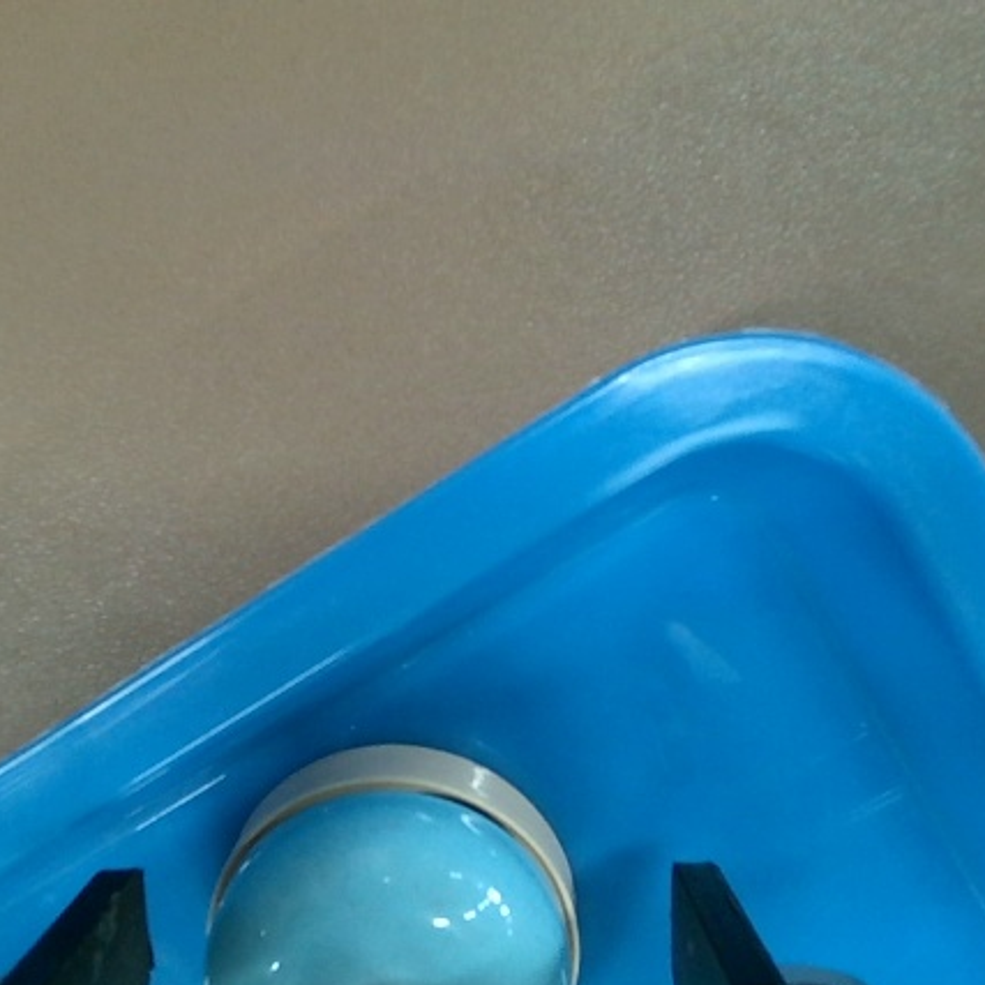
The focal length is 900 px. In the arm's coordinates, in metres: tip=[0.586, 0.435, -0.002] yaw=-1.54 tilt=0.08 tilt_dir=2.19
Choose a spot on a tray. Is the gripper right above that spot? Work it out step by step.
Tray: at (734, 610)
Spot straight below the gripper: (407, 882)
Error right in the picture ≈ 0.058 m
Error up in the picture ≈ 0.051 m
Picture right, in the arm's axes = (cos(yaw), sin(yaw)) = (cos(-1.54), sin(-1.54)) = (0.031, -1.000)
Picture up, in the arm's axes = (-sin(yaw), cos(yaw)) = (1.000, 0.031)
Move = error right × picture right + error up × picture up = 0.058 × (0.031, -1.000) + 0.051 × (1.000, 0.031) = (0.053, -0.056) m
Target = tip + move = (0.586, 0.435) + (0.053, -0.056) = (0.639, 0.379) m
Length of the move = √(0.053² + (-0.056)²) = 0.077 m
Lined up (within 0.02 m)? 0.077 ≥ 0.02, so no
